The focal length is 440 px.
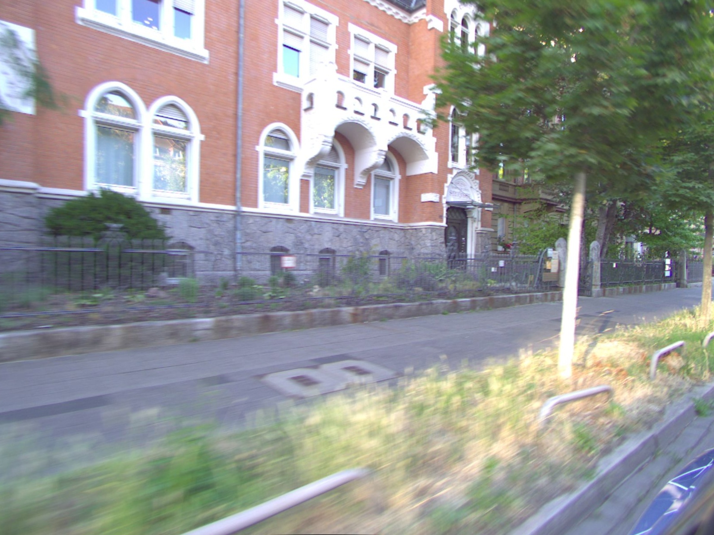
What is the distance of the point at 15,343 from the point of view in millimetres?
4743

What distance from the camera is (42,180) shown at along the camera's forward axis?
9647mm

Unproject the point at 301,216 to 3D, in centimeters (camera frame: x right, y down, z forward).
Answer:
(-186, -163, 1467)

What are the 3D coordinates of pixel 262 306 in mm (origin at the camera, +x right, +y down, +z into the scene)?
(-1680, 674, 7767)

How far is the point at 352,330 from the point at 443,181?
1173cm

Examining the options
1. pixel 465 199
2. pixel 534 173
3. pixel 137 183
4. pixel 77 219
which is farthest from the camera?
pixel 465 199

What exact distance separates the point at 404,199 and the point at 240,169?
7506mm

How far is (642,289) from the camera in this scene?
19.7m

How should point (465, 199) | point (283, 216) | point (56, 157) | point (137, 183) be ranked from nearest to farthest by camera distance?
point (56, 157), point (137, 183), point (283, 216), point (465, 199)

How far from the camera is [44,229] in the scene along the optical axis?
338 inches

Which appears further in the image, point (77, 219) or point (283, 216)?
point (283, 216)

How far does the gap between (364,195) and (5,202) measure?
11.0 meters

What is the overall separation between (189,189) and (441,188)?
9.81 m

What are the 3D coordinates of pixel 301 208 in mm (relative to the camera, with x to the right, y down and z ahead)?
(-1868, -1903, 14724)

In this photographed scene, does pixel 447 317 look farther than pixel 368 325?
Yes

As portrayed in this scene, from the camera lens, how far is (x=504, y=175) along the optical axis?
4823 millimetres

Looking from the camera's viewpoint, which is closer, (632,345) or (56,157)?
(632,345)

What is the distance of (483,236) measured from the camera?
19.9m

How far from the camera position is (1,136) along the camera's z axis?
8.63 meters

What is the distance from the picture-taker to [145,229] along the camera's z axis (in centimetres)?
893

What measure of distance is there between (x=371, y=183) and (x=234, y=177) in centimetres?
579

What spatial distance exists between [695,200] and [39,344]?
11.0m

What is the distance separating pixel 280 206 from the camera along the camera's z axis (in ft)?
47.1
